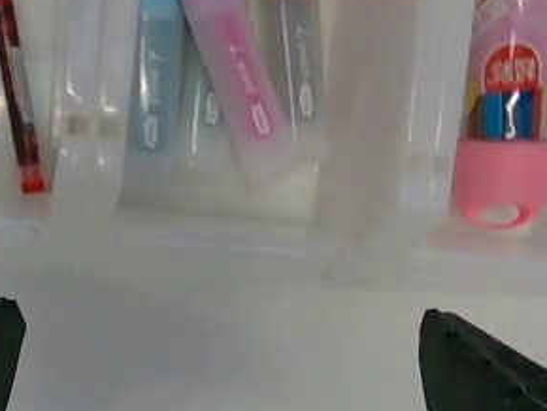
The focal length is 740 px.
Give me the depth of the surface at (x=142, y=257).
0.283 m

Give me the depth of the surface at (x=293, y=159).
0.328 m

Give me the depth of the surface at (x=80, y=313).
0.315 m

Give me the depth of the surface at (x=48, y=49).
0.300 m

